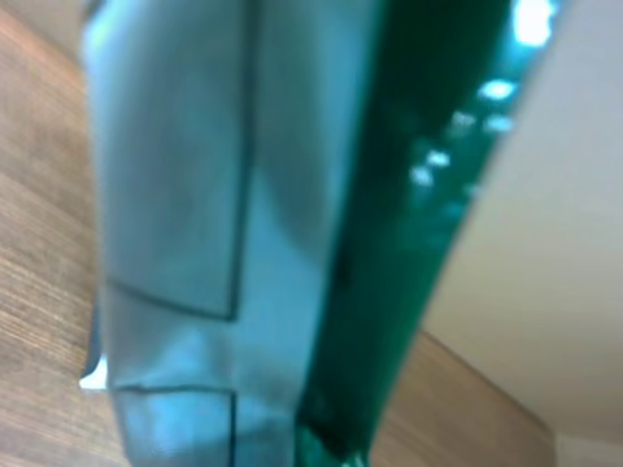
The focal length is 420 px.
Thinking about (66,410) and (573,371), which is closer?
(66,410)

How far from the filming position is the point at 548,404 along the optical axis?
1.901 feet

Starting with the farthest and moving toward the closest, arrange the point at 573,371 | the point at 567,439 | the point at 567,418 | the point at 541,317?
the point at 567,439 → the point at 567,418 → the point at 573,371 → the point at 541,317

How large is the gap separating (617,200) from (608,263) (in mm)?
69

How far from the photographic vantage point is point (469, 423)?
0.526 metres

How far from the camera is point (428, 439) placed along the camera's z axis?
1.516 feet

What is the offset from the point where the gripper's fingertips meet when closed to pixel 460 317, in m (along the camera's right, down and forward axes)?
(0.155, 0.048, 0.337)

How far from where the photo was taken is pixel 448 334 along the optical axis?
0.474 m

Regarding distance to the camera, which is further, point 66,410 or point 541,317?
point 541,317

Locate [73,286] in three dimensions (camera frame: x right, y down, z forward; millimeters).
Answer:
(-144, 32, 241)

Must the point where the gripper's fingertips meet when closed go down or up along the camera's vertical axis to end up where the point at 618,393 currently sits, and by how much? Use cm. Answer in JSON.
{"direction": "down", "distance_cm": 13.6}

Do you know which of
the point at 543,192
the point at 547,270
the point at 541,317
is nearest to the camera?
the point at 543,192

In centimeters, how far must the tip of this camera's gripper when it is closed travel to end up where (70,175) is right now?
22.6

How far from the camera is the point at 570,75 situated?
0.644 feet

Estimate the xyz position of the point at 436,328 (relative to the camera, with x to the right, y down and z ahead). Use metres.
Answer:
(0.134, 0.104, 0.473)

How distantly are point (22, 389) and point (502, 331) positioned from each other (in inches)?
16.02

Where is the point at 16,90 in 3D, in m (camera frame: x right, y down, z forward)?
(-0.182, -0.089, 0.240)

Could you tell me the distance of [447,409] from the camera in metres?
0.499

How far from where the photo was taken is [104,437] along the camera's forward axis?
0.237 m

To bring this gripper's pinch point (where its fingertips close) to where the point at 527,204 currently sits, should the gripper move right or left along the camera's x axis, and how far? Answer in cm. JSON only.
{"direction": "right", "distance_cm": 14.2}

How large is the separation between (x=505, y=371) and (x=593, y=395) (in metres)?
0.090

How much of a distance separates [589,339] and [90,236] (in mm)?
419

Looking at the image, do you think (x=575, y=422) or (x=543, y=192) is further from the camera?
(x=575, y=422)

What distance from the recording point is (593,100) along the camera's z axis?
203 millimetres

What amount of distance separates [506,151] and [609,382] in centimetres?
35.4

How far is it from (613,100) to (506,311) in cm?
23.7

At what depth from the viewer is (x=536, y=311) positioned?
0.381 m
